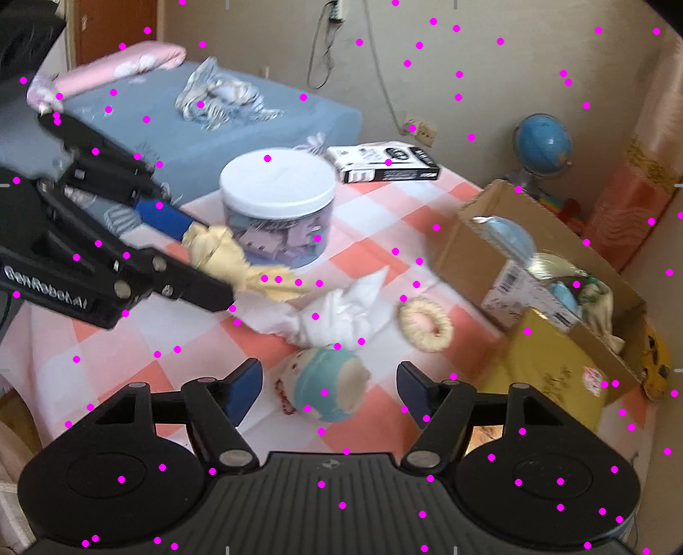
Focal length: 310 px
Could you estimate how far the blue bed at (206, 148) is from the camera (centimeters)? 60.4 cm.
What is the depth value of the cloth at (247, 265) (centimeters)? 15.8 cm.
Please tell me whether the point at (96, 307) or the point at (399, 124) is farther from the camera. The point at (399, 124).
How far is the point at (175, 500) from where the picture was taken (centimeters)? 4.1 cm.
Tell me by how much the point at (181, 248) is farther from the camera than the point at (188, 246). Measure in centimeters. 11.5 cm.
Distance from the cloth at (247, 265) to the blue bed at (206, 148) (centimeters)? 58.2 cm.
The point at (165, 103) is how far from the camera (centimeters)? 75.0 cm.
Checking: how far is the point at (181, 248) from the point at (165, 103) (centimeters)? 79.8 cm.
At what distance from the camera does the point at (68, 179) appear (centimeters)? 11.3 cm.
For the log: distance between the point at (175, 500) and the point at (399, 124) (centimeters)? 151.7 cm.
